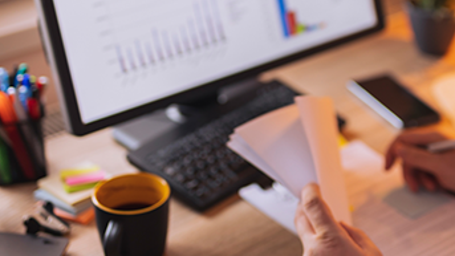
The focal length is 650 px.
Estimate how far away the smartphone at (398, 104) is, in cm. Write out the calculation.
Edge pixels: (347, 83), (439, 119)
Real size parallel to the image plane ~ 18.3 cm
Apparent size = sqrt((439 - 347)**2 + (119 - 83)**2) = 99 px
Depth = focal length * real size / apparent size = 650 * 18.3 / 99 = 120.2 cm
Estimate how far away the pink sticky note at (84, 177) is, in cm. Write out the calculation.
Edge pixels: (64, 182), (108, 174)
Real size parallel to the image plane ~ 6.4 cm
Apparent size = sqrt((108 - 64)**2 + (182 - 174)**2) = 45 px
Depth = focal length * real size / apparent size = 650 * 6.4 / 45 = 92.4 cm
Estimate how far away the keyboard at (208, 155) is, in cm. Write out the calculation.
Edge pixels: (137, 167), (298, 93)
Real size parallel to the image plane ~ 27.0 cm
Apparent size = sqrt((298 - 137)**2 + (167 - 93)**2) = 177 px
Depth = focal length * real size / apparent size = 650 * 27.0 / 177 = 99.2 cm
